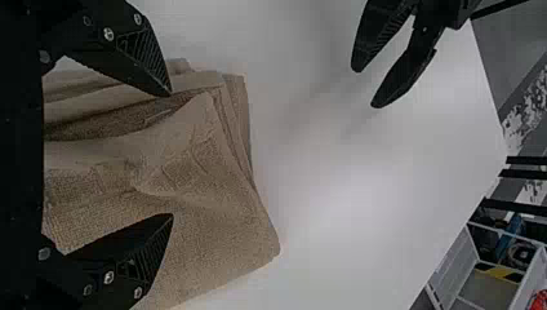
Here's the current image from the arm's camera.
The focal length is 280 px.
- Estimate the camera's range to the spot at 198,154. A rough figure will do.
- ~25 cm
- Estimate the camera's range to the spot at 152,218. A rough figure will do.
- ~17 cm
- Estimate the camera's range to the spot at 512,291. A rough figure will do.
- ~183 cm
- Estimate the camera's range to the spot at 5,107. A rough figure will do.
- ~9 cm
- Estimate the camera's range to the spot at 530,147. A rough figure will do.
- ~268 cm
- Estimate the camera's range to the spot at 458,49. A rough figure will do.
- ~51 cm
